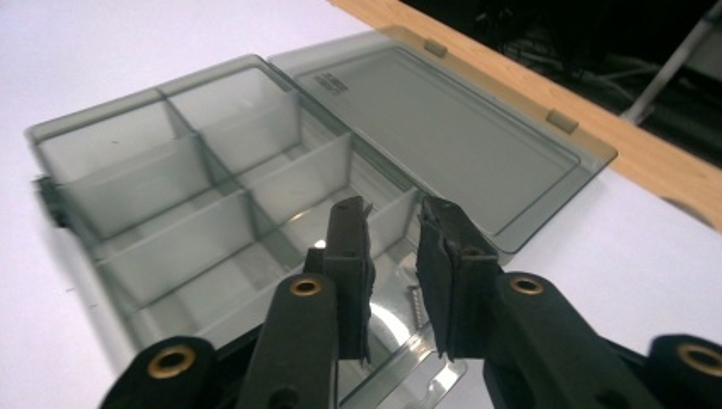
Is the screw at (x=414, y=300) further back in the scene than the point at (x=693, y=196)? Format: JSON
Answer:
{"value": false}
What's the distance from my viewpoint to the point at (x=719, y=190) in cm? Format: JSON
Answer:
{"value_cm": 27.7}
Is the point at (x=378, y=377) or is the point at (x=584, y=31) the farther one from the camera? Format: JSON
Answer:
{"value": "point at (x=584, y=31)"}
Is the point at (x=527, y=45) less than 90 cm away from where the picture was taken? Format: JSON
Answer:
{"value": false}
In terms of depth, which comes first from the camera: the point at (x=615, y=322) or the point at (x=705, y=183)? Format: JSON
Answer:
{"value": "point at (x=615, y=322)"}
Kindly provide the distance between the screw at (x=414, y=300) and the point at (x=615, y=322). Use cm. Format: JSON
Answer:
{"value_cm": 10.3}
